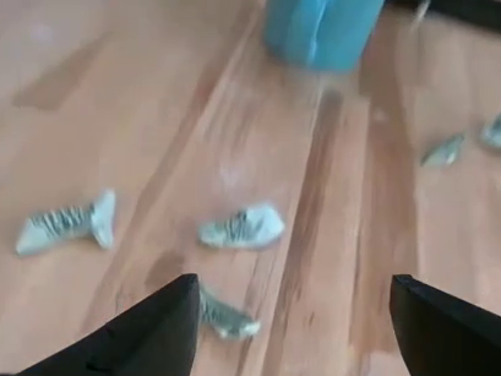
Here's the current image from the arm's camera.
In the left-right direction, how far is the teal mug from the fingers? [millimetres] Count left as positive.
-32

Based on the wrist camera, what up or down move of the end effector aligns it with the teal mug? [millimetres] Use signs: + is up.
+89

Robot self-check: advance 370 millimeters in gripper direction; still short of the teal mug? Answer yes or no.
No.

